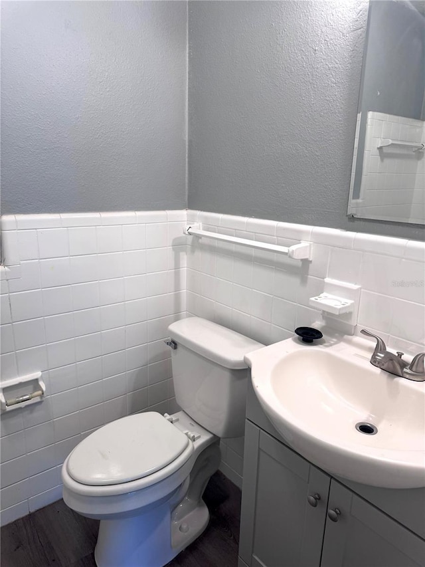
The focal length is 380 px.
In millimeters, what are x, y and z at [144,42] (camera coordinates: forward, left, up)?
(1510, 272, 962)

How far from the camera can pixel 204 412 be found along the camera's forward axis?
1449mm

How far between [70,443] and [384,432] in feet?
4.15

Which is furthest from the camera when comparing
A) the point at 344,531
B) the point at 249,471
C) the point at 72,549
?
the point at 72,549

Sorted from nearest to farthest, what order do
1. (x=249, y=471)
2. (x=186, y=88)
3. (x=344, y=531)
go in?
(x=344, y=531), (x=249, y=471), (x=186, y=88)

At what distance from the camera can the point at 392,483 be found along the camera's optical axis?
71 cm

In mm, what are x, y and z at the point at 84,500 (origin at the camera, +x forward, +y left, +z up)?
(1143, 386, -654)

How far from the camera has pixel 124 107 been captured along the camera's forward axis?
59.4 inches

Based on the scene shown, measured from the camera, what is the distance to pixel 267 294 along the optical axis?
1438 mm

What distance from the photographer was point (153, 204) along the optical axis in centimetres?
167

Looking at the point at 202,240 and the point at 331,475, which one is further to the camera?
the point at 202,240

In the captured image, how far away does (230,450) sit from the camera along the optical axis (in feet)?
5.68

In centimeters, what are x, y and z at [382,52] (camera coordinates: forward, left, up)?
(104, -47, 64)

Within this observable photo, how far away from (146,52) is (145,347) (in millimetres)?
1254

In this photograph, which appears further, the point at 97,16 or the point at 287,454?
the point at 97,16

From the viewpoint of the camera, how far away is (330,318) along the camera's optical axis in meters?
1.23

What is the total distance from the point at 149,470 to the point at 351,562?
24.0 inches

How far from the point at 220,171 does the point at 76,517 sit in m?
1.54

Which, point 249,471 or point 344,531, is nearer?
point 344,531

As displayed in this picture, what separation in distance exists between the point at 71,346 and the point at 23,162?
28.3 inches

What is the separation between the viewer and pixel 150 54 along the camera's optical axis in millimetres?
1535

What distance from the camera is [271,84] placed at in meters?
1.32

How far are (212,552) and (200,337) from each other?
2.65 ft
